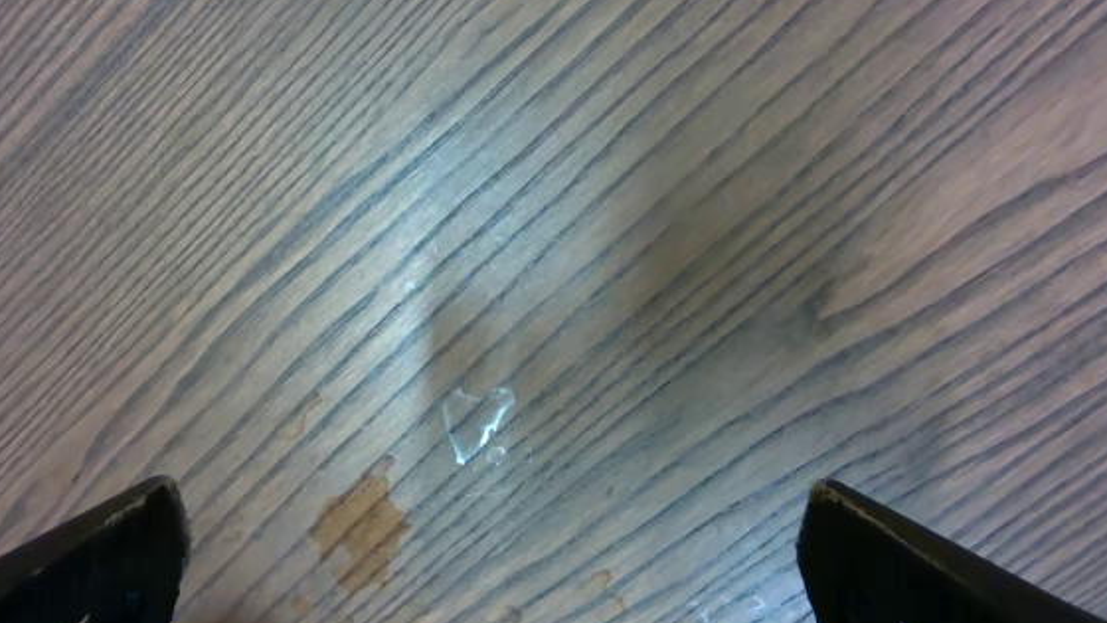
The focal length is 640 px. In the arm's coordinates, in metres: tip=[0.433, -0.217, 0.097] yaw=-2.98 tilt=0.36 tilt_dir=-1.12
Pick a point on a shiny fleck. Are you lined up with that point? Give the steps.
Shiny fleck: pixel (481, 418)
Where the gripper would land: (527, 364)
Gap right in the picture ~ -0.015 m
Gap up in the picture ~ -0.017 m
Picture right, in the arm's axes = (cos(yaw), sin(yaw)) = (cos(-2.98), sin(-2.98)) = (-0.987, -0.161)
Picture up, in the arm's axes = (-sin(yaw), cos(yaw)) = (0.161, -0.987)
Move = gap right * picture right + gap up * picture up = -0.015 * (-0.987, -0.161) + (-0.017) * (0.161, -0.987) = (0.012, 0.019) m
Target = tip + move = (0.433, -0.217) + (0.012, 0.019) = (0.445, -0.198) m
Distance to move = sqrt(0.012**2 + 0.019**2) = 0.022 m
Lined up (within 0.02 m)? 0.022 >= 0.02, so no
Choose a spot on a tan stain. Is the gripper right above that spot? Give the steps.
Tan stain: pixel (358, 523)
Where the gripper would land: (527, 364)
Gap right in the picture ~ -0.055 m
Gap up in the picture ~ -0.054 m
Picture right, in the arm's axes = (cos(yaw), sin(yaw)) = (cos(-2.98), sin(-2.98)) = (-0.987, -0.161)
Picture up, in the arm's axes = (-sin(yaw), cos(yaw)) = (0.161, -0.987)
Move = gap right * picture right + gap up * picture up = -0.055 * (-0.987, -0.161) + (-0.054) * (0.161, -0.987) = (0.046, 0.062) m
Target = tip + move = (0.433, -0.217) + (0.046, 0.062) = (0.479, -0.155) m
Distance to move = sqrt(0.046**2 + 0.062**2) = 0.077 m
Lined up (within 0.02 m)? 0.077 >= 0.02, so no
